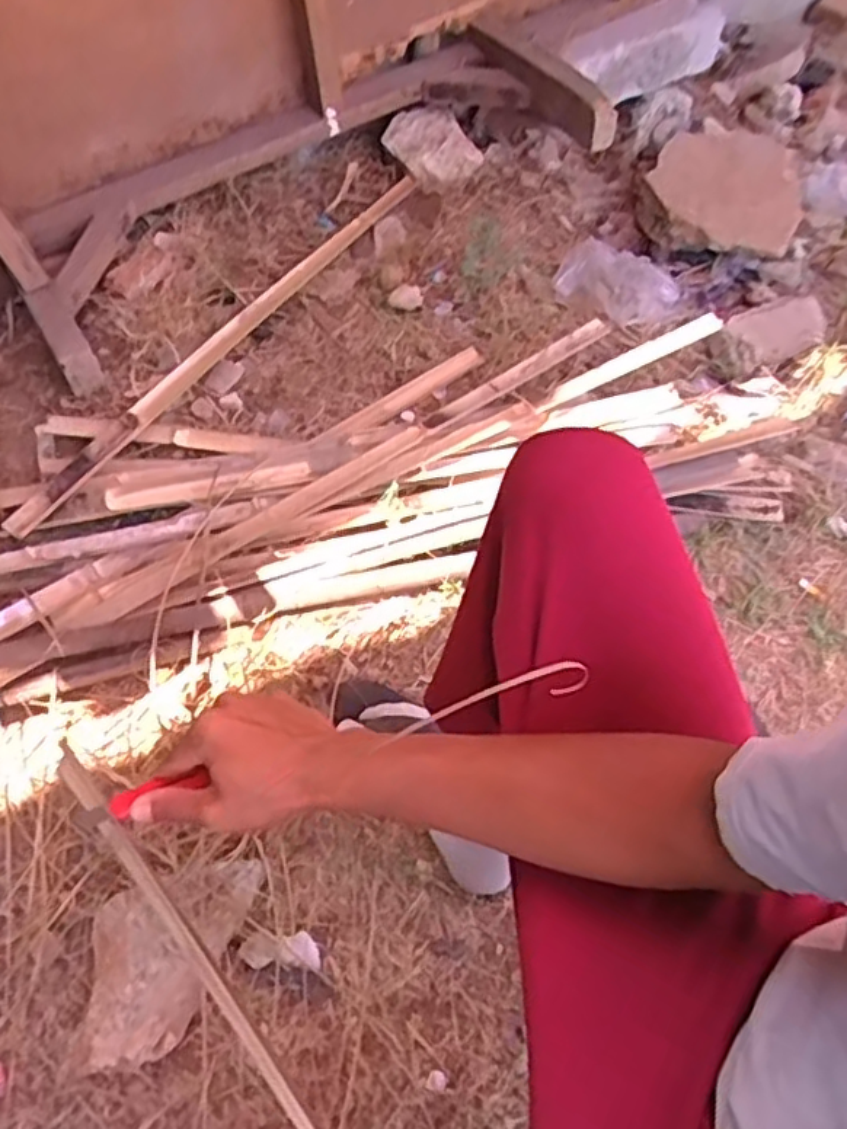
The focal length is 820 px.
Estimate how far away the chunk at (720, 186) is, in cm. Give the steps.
Endpoints: (639, 194), (801, 193)
True span ~ 29.9 cm
Apparent span = sqrt((801 - 639)**2 + (194 - 193)**2) = 162 px
Depth = focal length * true span / apparent span = 820 * 29.9 / 162 = 151.3 cm
